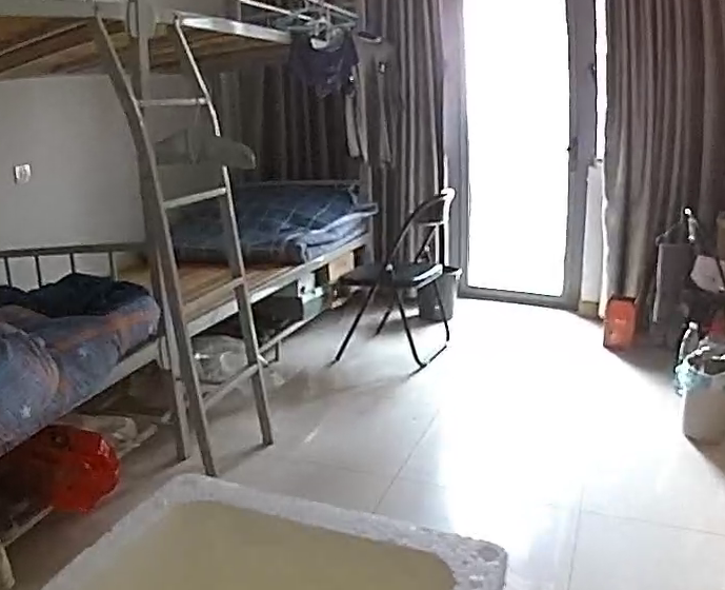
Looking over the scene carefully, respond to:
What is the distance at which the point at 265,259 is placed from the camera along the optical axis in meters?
3.010

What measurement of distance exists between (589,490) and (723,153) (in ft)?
7.272

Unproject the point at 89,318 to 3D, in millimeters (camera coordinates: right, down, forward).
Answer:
(-748, 39, 1682)

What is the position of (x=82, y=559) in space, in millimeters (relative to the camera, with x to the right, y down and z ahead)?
(-122, 110, 244)

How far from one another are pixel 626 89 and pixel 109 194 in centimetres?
270.7

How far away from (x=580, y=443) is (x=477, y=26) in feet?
8.172

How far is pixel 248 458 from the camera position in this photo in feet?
6.860

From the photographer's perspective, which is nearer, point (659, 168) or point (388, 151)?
point (659, 168)

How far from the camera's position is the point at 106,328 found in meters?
1.685

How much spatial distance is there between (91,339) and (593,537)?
1496mm

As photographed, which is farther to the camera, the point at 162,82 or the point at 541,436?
the point at 162,82

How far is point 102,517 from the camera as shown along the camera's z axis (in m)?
1.718

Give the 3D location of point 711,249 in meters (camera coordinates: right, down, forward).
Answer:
(1.600, -0.296, 2.692)

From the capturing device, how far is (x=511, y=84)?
3.538m

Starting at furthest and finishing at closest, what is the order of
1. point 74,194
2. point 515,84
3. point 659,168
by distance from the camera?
point 515,84, point 659,168, point 74,194

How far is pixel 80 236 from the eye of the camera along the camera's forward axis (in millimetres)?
2881

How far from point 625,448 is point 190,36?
2175 mm

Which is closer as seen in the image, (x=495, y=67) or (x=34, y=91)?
(x=34, y=91)

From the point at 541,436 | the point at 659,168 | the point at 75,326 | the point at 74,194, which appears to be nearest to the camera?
the point at 75,326

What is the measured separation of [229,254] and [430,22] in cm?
213.3

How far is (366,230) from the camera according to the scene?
359.2 centimetres

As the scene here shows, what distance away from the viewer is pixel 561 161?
3.543 metres

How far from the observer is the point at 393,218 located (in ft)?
12.003
